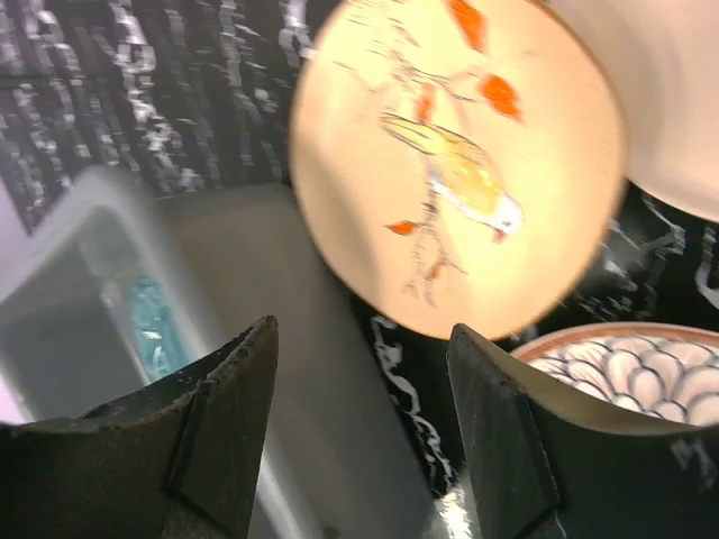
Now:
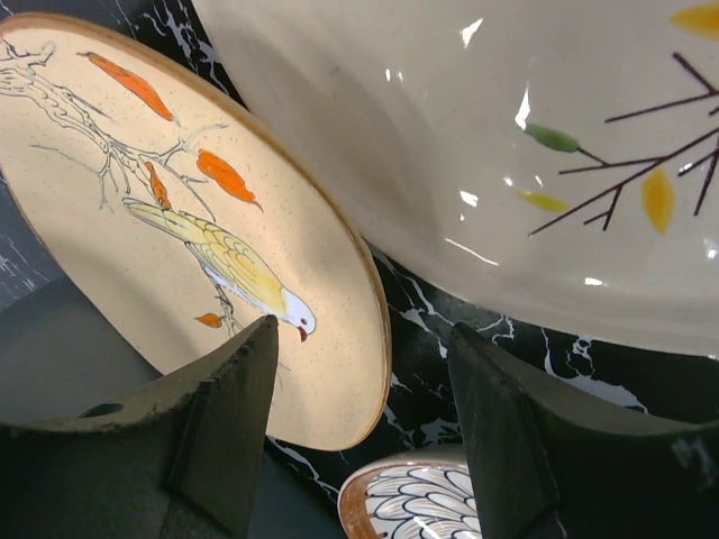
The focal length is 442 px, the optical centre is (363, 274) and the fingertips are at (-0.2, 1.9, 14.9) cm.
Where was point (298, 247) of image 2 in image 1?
[542, 154]
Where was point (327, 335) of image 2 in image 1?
[528, 237]
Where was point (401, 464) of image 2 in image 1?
[583, 332]
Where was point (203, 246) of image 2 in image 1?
[439, 156]
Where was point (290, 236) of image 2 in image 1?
[540, 147]
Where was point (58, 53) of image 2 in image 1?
out of view
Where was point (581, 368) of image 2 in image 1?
out of view
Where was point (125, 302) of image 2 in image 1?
[327, 204]
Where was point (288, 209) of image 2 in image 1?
[553, 124]
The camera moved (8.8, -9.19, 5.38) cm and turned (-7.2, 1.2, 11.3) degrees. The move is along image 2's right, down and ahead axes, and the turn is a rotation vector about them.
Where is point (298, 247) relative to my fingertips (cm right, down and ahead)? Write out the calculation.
In image 1: (542, 154)
Lens distortion: small
Corrected for the turn = (542, 154) rotated by (7.2, -1.2, -11.3) degrees = (506, 60)
Shift in x = 506 - 298 = 208 px
Pixels from centre = 506 - 363 = 143 px
Depth = (focal length * move right - pixels from centre * move ahead) / shift = (442 * 8.8 - 143 * 5.38) / 208 = (3889.6 - 769.34) / 208 = 3120.26 / 208 = 15.0 cm
Right of the camera = (x - centre x) * depth / focal length = (298 - 363) * 15.0 / 442 = -2.2 cm
Down from the camera = (y - centre y) * depth / focal length = (247 - 274) * 15.0 / 442 = -0.9 cm
From the fingertips = (right, down, depth) - fingertips = (-2.2, -0.9, 15.0) - (-0.2, 1.9, 14.9) = (-2.0, -2.8, 0.1) cm
If I closed now, would that point be between the fingertips? no
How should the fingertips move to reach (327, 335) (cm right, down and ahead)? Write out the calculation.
In image 1: (528, 237)
Lens distortion: small
Corrected for the turn = (528, 237) rotated by (7.2, -1.2, -11.3) degrees = (505, 149)
Shift in y = 149 - 335 = -186 px
Pixels from centre = 149 - 274 = -125 px
Depth = (focal length * move down - pixels from centre * move ahead) / shift = (442 * (-9.19) - (-125) * 5.38) / (-186) = (-4061.98 - (-672.5)) / (-186) = -3389.48 / (-186) = 18.2 cm
Right of the camera = (x - centre x) * depth / focal length = (327 - 363) * 18.2 / 442 = -1.5 cm
Down from the camera = (y - centre y) * depth / focal length = (335 - 274) * 18.2 / 442 = 2.5 cm
From the fingertips = (right, down, depth) - fingertips = (-1.5, 2.5, 18.2) - (-0.2, 1.9, 14.9) = (-1.3, 0.6, 3.3) cm
If I closed now, would that point be between the fingertips? no
